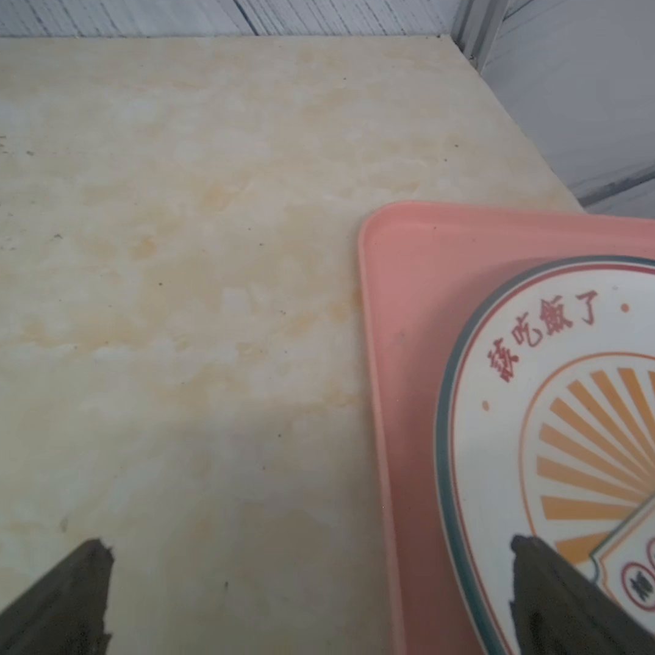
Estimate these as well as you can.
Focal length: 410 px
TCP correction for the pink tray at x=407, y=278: right by 4.5 centimetres and up by 1.1 centimetres
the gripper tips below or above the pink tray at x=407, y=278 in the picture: below
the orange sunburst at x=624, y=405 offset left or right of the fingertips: right by 12.3 centimetres
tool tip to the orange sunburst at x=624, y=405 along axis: 7.0 centimetres
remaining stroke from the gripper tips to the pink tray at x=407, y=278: 12.7 centimetres
